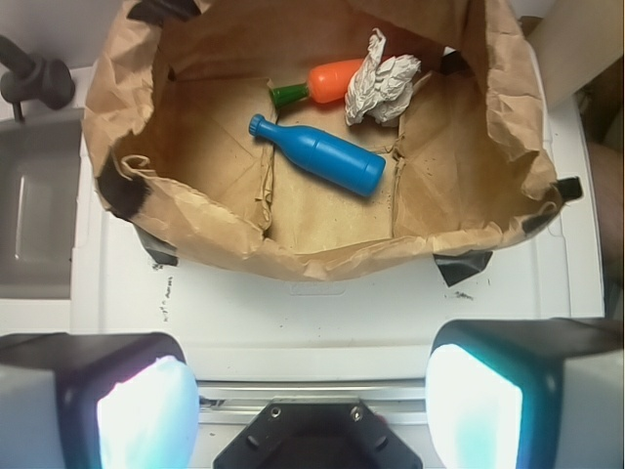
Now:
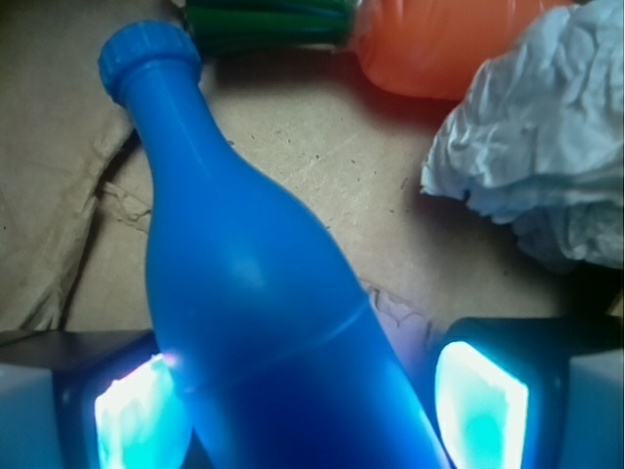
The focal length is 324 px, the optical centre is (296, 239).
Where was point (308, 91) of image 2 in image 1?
[304, 111]
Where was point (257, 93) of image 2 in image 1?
[291, 116]
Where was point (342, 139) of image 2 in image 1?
[316, 119]
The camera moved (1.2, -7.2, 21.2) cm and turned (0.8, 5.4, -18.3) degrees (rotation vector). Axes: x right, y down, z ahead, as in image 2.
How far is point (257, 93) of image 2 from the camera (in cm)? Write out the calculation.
Match in image 1: (291, 116)
Lens distortion: small
With the camera's turn undone = (291, 116) rotated by (-0.8, -5.4, 18.3) degrees = (299, 121)
Parallax in x = 299 - 257 = 42 px
Pixels from centre = 299 - 296 = 3 px
Depth = (focal length * move right - pixels from centre * move ahead) / parallax = (324 * 1.2 - 3 * 21.2) / 42 = (388.8 - 63.6) / 42 = 325.2 / 42 = 7.7 cm
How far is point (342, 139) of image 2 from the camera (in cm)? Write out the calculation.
Match in image 1: (316, 119)
Lens distortion: small
With the camera's turn undone = (316, 119) rotated by (-0.8, -5.4, 18.3) degrees = (321, 132)
Parallax in x = 321 - 342 = -21 px
Pixels from centre = 321 - 296 = 25 px
Depth = (focal length * move right - pixels from centre * move ahead) / parallax = (324 * 1.2 - 25 * 21.2) / (-21) = (388.8 - 530) / (-21) = -141.2 / (-21) = 6.7 cm
